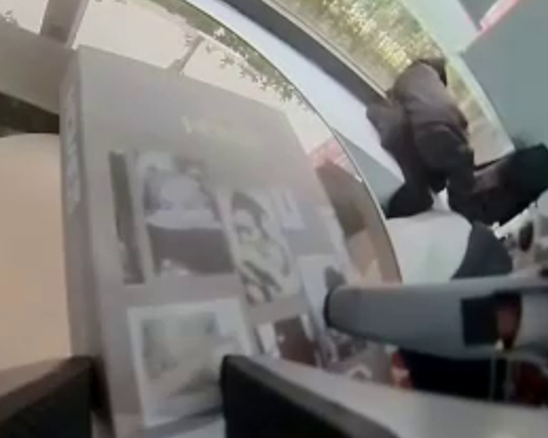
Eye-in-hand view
camera distance the spot at (409,210) minus the spot at (312,269)	73.9 cm
relative depth the spot at (153,343) wrt the spot at (341,390)	2.2 cm
range delta the spot at (352,312) minus the spot at (79,193)	6.3 cm
distance from camera to the spot at (132,263)	10.0 cm
true distance the spot at (153,343) to the spot at (132,263)	2.9 cm
